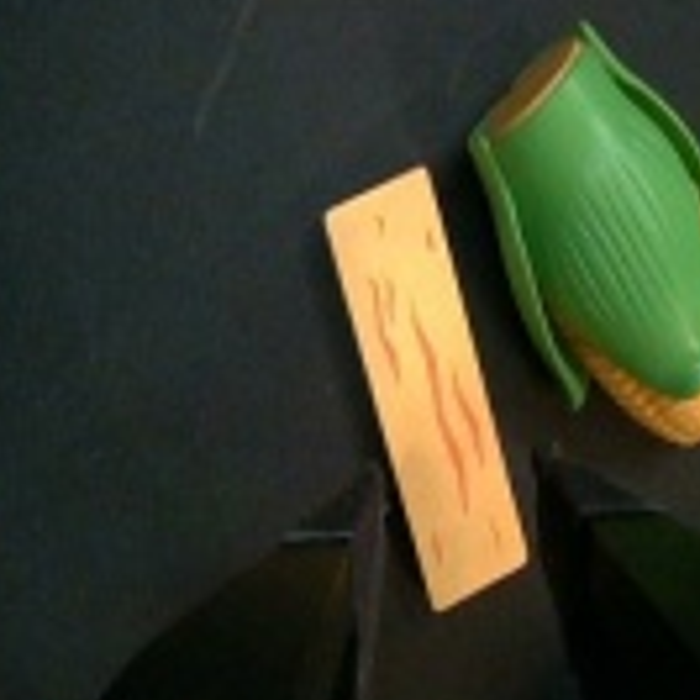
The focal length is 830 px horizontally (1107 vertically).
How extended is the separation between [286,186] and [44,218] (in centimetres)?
5.6

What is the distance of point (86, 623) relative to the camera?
205 millimetres

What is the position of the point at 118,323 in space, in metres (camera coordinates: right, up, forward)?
(-0.054, 0.005, 0.202)

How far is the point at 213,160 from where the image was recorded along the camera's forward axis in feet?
0.661

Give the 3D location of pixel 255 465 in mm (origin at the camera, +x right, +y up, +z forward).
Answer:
(-23, -21, 206)

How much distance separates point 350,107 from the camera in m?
0.203

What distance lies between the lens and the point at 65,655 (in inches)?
8.07

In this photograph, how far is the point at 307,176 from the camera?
0.203 metres

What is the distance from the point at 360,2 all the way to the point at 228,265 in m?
0.057

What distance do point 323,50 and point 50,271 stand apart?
7.5 centimetres

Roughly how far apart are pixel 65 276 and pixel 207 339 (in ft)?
0.113

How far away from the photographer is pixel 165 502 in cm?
20.5

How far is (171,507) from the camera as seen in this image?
0.205m

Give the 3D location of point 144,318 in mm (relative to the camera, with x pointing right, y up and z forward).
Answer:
(-48, 6, 202)

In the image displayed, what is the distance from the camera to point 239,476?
20.6 cm

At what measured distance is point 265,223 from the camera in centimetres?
20.3
